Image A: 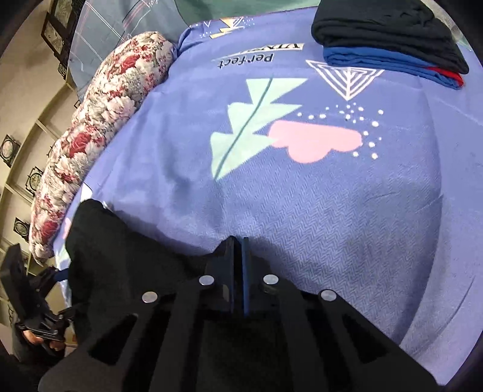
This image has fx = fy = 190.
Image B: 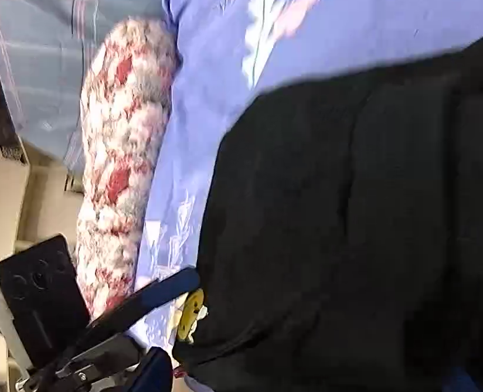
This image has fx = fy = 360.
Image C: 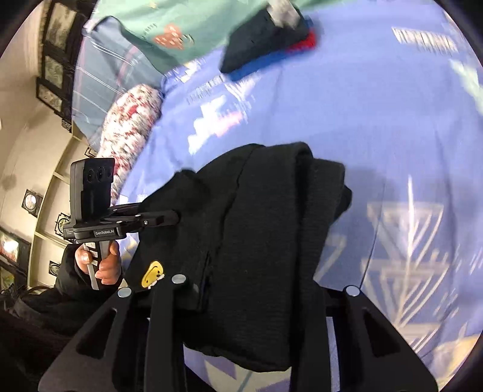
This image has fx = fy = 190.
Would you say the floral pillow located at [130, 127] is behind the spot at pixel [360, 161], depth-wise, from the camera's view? yes
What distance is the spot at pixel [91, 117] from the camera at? 1.095 m
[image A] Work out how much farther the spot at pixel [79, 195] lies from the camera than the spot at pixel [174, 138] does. 0.107 m
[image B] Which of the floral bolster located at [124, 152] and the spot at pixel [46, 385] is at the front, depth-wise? the spot at pixel [46, 385]
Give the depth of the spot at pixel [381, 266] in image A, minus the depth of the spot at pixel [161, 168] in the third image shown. -0.405 m
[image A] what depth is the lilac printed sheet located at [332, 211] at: 0.121 m
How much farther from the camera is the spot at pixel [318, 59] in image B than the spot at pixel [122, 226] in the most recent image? 0.123 m
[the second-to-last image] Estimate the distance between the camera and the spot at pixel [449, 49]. 0.162 m
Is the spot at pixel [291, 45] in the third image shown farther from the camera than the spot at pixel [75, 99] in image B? no
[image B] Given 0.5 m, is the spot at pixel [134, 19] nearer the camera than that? no
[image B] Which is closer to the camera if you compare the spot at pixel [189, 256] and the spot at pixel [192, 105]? the spot at pixel [189, 256]
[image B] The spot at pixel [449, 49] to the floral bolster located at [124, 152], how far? 0.716 m
